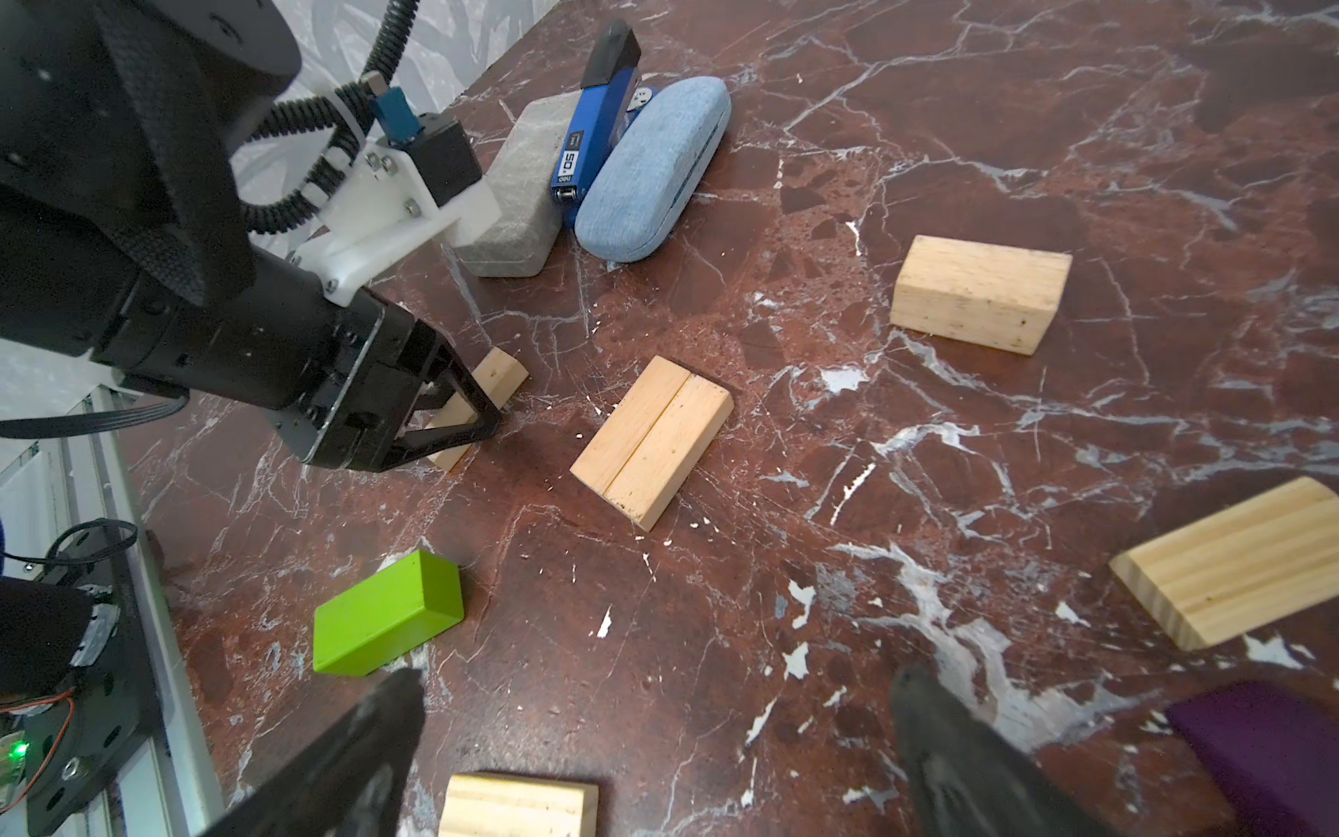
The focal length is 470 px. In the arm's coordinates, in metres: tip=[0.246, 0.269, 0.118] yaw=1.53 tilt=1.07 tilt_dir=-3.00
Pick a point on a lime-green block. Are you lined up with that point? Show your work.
Lime-green block: at (388, 612)
Going straight down, the gripper lands at: (738, 715)
Offset right in the picture ≈ -0.153 m
Offset up in the picture ≈ 0.042 m
Picture right, in the arm's axes = (cos(yaw), sin(yaw)) = (cos(1.53), sin(1.53)) = (0.041, 0.999)
Picture up, in the arm's axes = (-sin(yaw), cos(yaw)) = (-0.999, 0.041)
Move = offset right × picture right + offset up × picture up = -0.153 × (0.041, 0.999) + 0.042 × (-0.999, 0.041) = (-0.048, -0.151) m
Target = tip + move = (0.246, 0.269) + (-0.048, -0.151) = (0.198, 0.118) m
Length of the move = √((-0.048)² + (-0.151)²) = 0.158 m
Lined up (within 0.02 m)? 0.158 ≥ 0.02, so no
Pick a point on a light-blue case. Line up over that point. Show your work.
Light-blue case: at (653, 173)
Going straight down, the gripper lands at: (738, 715)
Offset right in the picture ≈ -0.016 m
Offset up in the picture ≈ 0.279 m
Picture right, in the arm's axes = (cos(yaw), sin(yaw)) = (cos(1.53), sin(1.53)) = (0.041, 0.999)
Picture up, in the arm's axes = (-sin(yaw), cos(yaw)) = (-0.999, 0.041)
Move = offset right × picture right + offset up × picture up = -0.016 × (0.041, 0.999) + 0.279 × (-0.999, 0.041) = (-0.279, -0.005) m
Target = tip + move = (0.246, 0.269) + (-0.279, -0.005) = (-0.033, 0.264) m
Length of the move = √((-0.279)² + (-0.005)²) = 0.279 m
Lined up before the move (within 0.02 m)? 0.279 ≥ 0.02, so no
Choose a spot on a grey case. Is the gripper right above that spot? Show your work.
Grey case: at (518, 196)
Going straight down, the gripper lands at: (738, 715)
Offset right in the picture ≈ -0.119 m
Offset up in the picture ≈ 0.306 m
Picture right, in the arm's axes = (cos(yaw), sin(yaw)) = (cos(1.53), sin(1.53)) = (0.041, 0.999)
Picture up, in the arm's axes = (-sin(yaw), cos(yaw)) = (-0.999, 0.041)
Move = offset right × picture right + offset up × picture up = -0.119 × (0.041, 0.999) + 0.306 × (-0.999, 0.041) = (-0.311, -0.106) m
Target = tip + move = (0.246, 0.269) + (-0.311, -0.106) = (-0.065, 0.163) m
Length of the move = √((-0.311)² + (-0.106)²) = 0.329 m
Lined up (within 0.02 m)? 0.329 ≥ 0.02, so no
